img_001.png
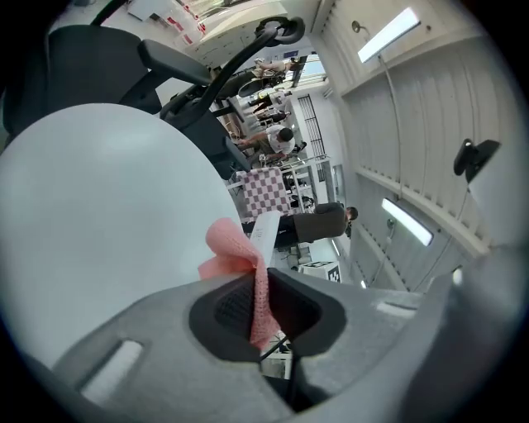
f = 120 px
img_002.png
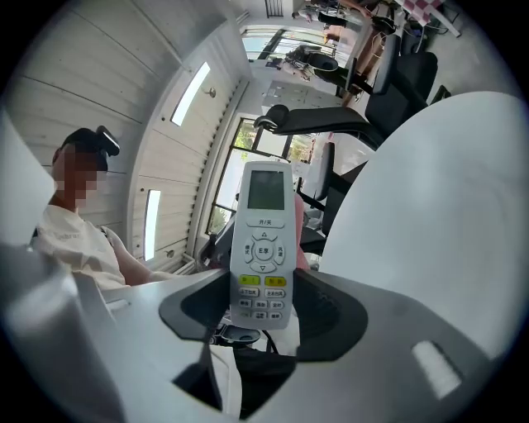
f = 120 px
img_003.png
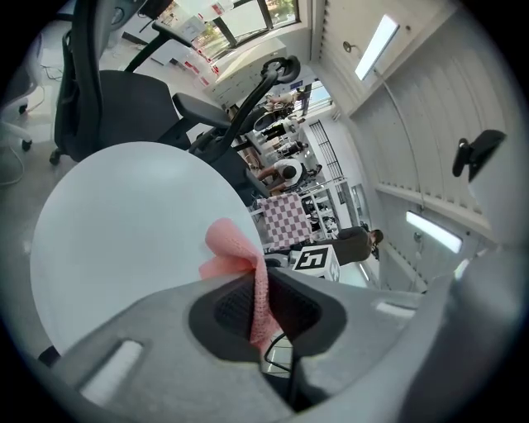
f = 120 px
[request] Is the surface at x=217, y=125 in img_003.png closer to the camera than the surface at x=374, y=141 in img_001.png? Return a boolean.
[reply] True
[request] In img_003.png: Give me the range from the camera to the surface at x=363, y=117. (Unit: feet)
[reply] Around 7 feet
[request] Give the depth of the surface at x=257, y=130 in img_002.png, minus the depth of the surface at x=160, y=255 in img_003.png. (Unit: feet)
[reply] 10 feet
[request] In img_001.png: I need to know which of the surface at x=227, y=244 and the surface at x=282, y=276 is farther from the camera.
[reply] The surface at x=227, y=244
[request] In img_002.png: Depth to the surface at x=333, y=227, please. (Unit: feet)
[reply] Around 1 foot
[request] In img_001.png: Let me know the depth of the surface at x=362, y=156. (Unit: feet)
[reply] Around 8 feet
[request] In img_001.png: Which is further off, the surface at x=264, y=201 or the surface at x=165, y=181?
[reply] The surface at x=264, y=201
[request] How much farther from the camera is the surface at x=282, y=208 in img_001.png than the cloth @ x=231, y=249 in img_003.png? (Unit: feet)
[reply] 5 feet
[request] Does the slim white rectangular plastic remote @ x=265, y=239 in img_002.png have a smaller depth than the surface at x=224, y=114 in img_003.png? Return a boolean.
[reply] True
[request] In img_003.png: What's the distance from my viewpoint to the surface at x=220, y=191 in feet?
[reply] Around 1 foot
